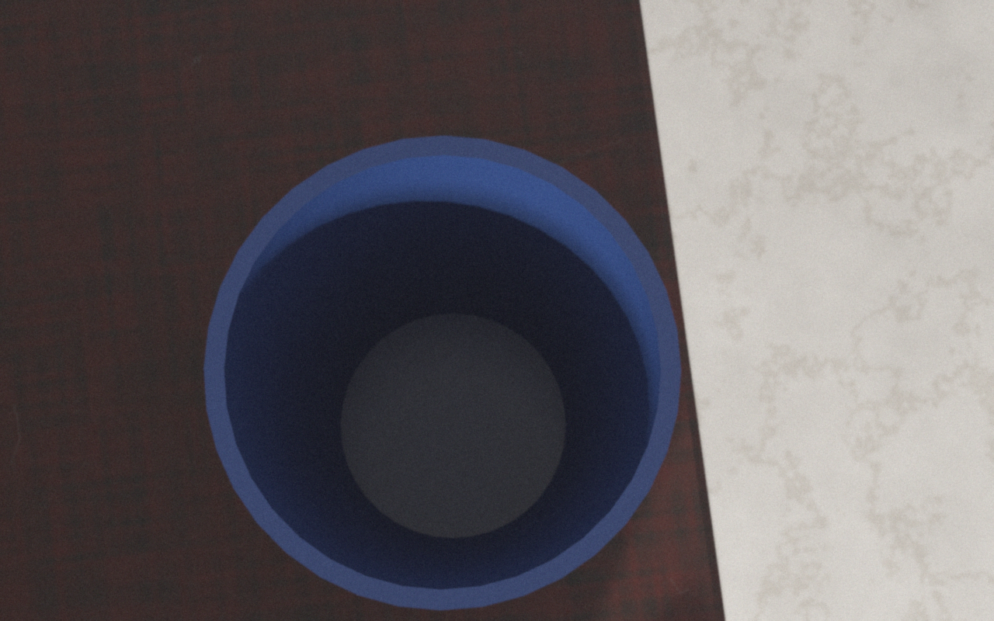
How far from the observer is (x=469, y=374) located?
0.433 metres

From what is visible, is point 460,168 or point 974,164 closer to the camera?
point 460,168

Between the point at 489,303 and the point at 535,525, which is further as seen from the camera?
the point at 489,303

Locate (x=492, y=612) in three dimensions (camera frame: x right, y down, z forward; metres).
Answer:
(-0.001, 0.059, 0.431)

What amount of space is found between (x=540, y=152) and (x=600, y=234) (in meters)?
0.107

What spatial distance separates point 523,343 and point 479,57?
0.194ft

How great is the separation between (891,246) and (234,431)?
1.089 m

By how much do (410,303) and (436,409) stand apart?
24mm

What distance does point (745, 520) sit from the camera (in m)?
1.357

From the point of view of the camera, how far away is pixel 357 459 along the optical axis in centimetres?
43.1

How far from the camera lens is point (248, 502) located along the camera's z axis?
32.8 cm

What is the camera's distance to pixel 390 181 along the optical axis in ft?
1.128

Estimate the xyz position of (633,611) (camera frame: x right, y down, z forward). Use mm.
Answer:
(26, 59, 431)

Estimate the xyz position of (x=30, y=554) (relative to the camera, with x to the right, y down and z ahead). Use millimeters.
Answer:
(-91, 48, 432)

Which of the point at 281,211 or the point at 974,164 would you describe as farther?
the point at 974,164

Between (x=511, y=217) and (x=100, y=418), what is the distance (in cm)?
11.5

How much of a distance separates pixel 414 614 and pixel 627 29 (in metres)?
0.124

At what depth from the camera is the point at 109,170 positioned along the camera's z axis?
0.443 metres

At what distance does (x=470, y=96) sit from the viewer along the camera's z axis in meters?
0.445

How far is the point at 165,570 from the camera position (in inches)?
17.01

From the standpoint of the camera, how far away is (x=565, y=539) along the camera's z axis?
13.43 inches

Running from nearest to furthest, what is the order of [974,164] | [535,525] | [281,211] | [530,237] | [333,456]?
[281,211], [530,237], [535,525], [333,456], [974,164]

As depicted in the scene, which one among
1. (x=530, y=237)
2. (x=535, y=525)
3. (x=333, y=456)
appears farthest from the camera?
(x=333, y=456)
